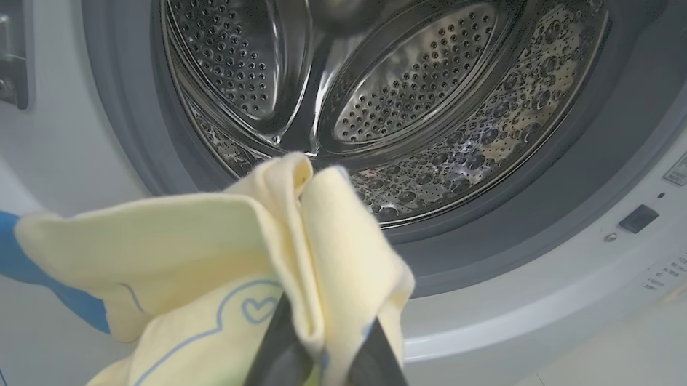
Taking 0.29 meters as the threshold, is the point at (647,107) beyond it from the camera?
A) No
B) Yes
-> A
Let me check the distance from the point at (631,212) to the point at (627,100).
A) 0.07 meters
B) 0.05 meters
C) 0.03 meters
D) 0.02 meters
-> A
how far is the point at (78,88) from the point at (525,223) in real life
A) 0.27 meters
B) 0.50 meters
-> A
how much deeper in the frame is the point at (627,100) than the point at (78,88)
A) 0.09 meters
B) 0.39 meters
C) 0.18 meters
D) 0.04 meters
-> A
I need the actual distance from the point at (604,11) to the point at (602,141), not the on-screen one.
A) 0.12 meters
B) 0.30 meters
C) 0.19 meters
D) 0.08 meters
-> D
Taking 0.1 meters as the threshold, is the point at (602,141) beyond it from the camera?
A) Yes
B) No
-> A
